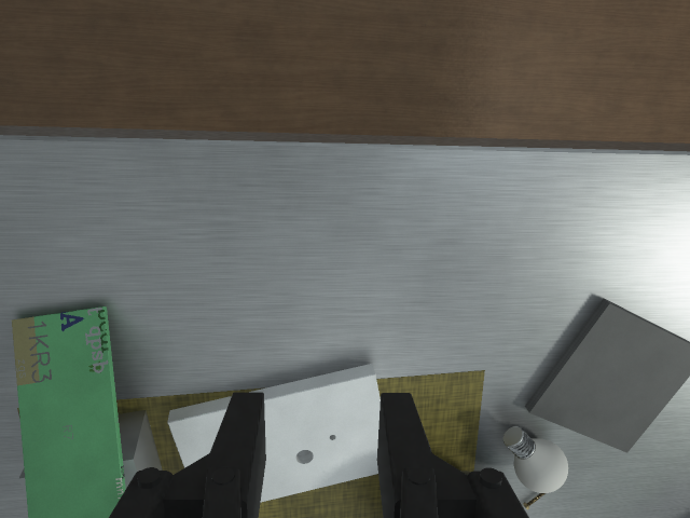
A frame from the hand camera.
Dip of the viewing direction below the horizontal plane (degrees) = 65 deg
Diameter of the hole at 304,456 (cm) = 1.2 cm
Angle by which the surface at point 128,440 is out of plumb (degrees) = 0 deg
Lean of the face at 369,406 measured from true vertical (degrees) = 90 deg
